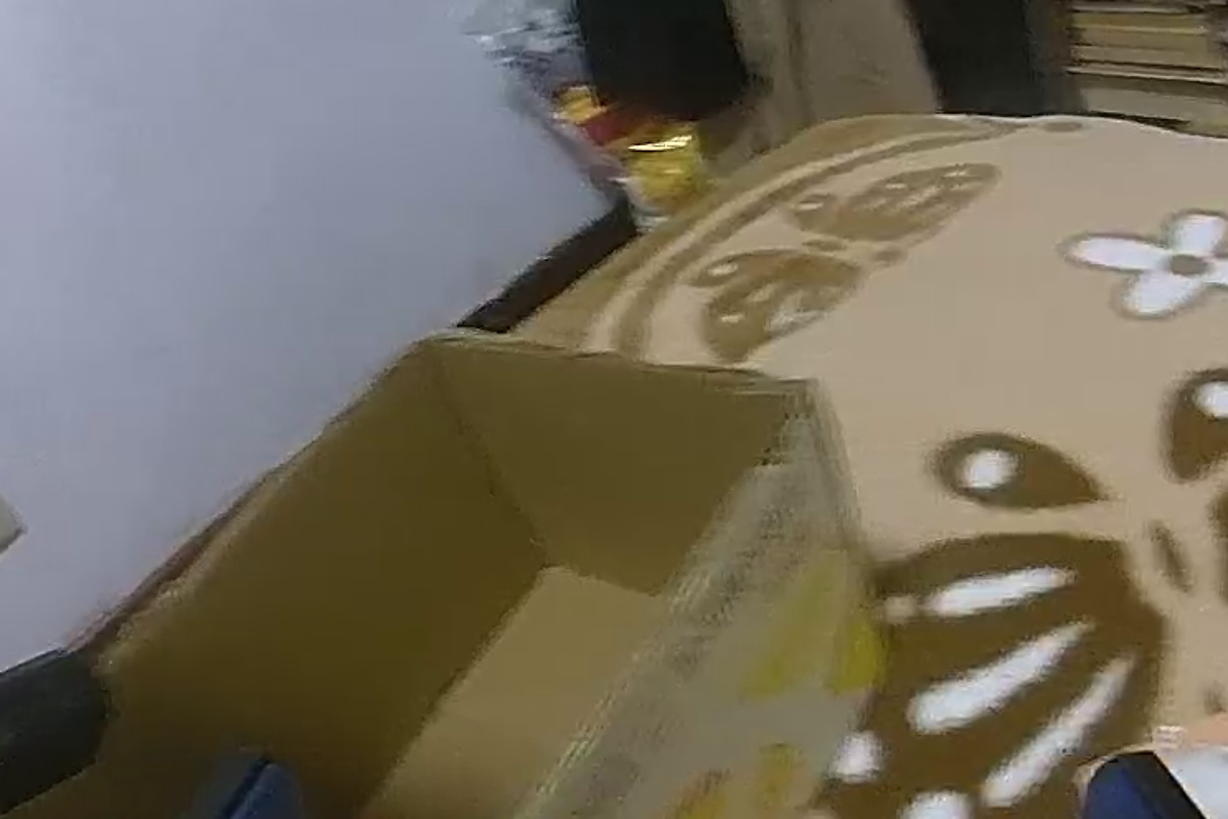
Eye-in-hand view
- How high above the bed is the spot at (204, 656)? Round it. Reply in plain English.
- Measured up from the bed, the spot at (204, 656) is at 10 cm.
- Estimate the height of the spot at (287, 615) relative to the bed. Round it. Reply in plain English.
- Measured up from the bed, the spot at (287, 615) is at 8 cm.
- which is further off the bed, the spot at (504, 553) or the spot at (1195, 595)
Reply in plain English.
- The one that's higher is the spot at (504, 553).
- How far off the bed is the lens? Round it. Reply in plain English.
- The lens's height over the bed is 26 cm.
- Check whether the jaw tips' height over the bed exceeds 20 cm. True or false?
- false
